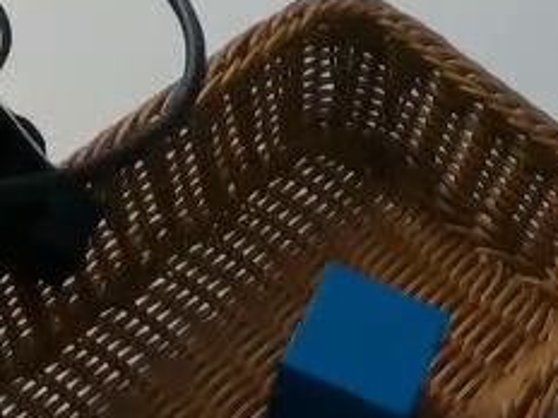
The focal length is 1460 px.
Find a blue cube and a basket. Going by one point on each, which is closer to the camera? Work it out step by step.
Blue cube: pixel (359, 363), depth ≈ 52.8 cm
Basket: pixel (535, 174), depth ≈ 61.3 cm
Depths: 52.8 < 61.3
Closer: blue cube
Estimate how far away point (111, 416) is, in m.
0.585
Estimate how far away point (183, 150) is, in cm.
62.4
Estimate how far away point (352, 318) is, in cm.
54.3
